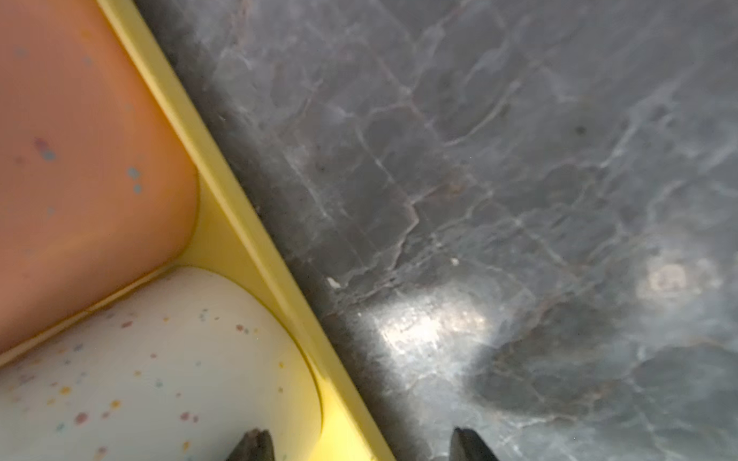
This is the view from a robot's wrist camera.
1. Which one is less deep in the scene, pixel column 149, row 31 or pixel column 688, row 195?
Pixel column 688, row 195.
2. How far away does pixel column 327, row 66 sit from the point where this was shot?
Approximately 3.4 in.
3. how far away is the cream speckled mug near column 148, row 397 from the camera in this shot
Approximately 3.2 in.
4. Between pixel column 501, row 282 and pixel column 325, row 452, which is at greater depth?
Pixel column 325, row 452.
